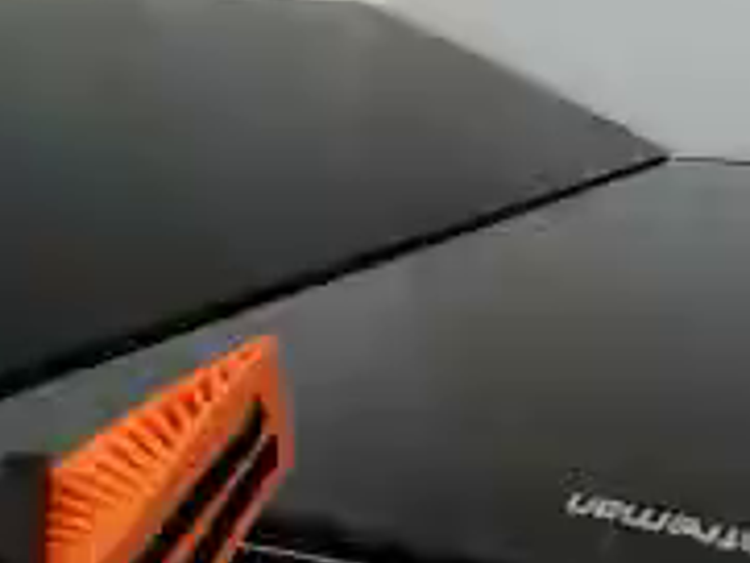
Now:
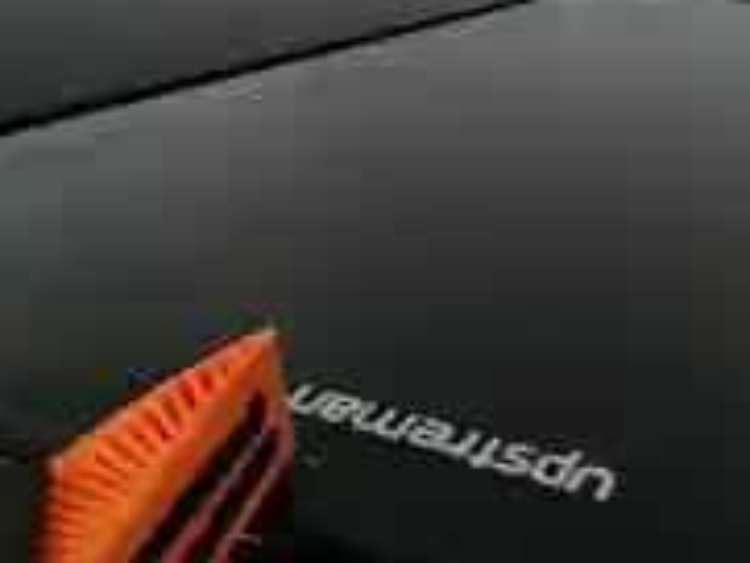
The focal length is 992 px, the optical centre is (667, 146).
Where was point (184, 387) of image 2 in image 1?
on the gripper
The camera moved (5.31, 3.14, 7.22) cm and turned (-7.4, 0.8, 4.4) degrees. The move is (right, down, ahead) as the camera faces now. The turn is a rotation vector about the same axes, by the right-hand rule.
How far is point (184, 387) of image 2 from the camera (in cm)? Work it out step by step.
In image 1: it moves with the camera, so can't triangulate
Depth by eye ≈ 15.7 cm
